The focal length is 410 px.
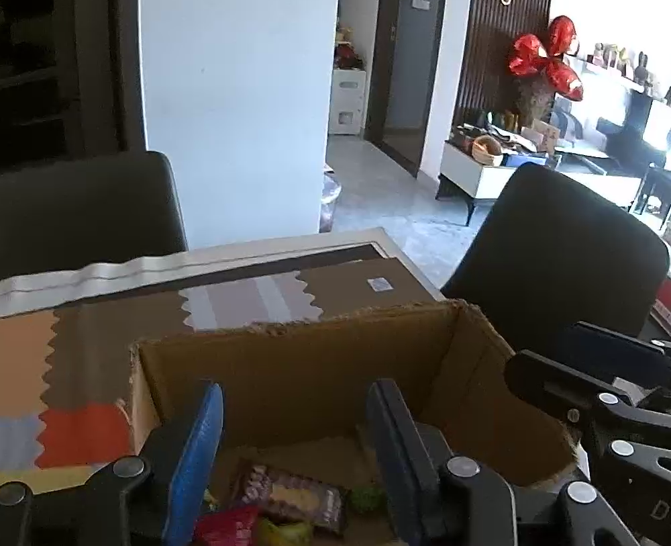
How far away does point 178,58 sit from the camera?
3.323 feet

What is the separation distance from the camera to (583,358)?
0.545 ft

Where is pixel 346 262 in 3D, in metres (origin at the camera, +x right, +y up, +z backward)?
(0.016, 0.014, -0.585)

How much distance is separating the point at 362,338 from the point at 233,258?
33.6cm

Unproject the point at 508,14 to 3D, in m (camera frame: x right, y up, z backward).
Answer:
(1.082, 1.547, -1.975)

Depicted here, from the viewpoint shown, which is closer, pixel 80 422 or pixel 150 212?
pixel 80 422

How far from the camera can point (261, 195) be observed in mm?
1388

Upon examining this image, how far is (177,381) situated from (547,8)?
114.80 inches

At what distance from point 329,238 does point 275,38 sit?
0.808 metres

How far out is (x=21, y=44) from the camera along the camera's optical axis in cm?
213.2

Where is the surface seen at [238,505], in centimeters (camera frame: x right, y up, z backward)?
(-6.7, -16.8, -25.9)

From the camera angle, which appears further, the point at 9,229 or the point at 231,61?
the point at 231,61

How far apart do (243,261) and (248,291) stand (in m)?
0.067

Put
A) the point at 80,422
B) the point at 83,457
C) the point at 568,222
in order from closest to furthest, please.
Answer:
1. the point at 83,457
2. the point at 80,422
3. the point at 568,222

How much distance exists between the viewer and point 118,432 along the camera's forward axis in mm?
319

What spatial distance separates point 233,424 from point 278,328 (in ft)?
0.333

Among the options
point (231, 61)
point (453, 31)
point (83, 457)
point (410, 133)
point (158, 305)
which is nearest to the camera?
point (83, 457)

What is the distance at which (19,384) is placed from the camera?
1.090 ft

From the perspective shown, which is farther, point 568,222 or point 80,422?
point 568,222

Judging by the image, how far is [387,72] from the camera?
10.512ft

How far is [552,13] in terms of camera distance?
203.3cm

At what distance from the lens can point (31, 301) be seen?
1.435 ft

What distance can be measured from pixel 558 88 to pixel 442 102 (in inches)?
30.01
